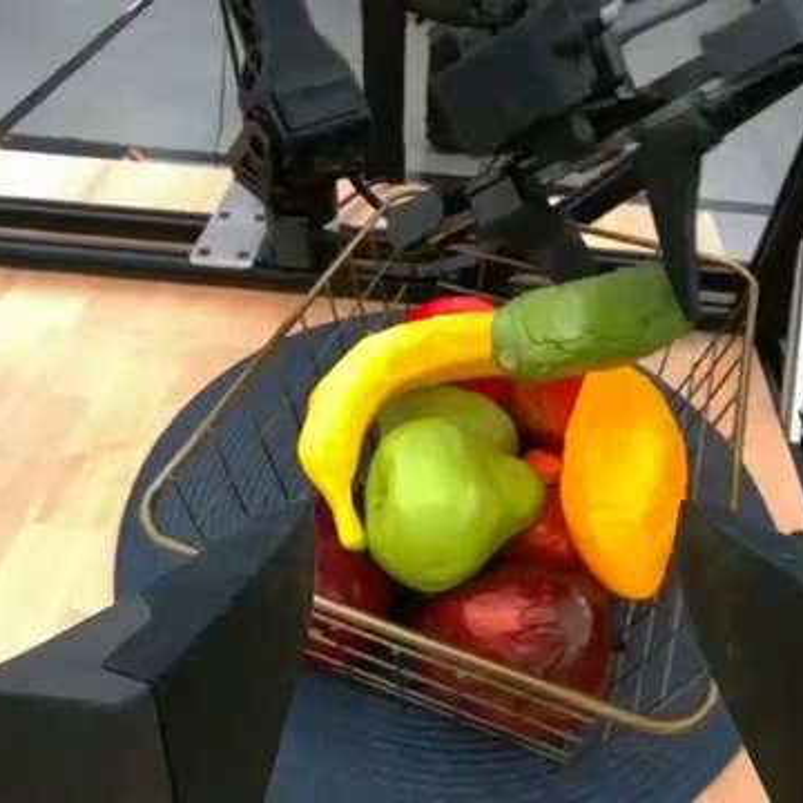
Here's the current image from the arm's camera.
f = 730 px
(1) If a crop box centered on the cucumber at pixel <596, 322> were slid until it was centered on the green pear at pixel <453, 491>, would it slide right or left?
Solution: left
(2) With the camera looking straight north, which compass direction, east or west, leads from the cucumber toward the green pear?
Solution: west
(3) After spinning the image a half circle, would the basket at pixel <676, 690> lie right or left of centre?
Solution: left
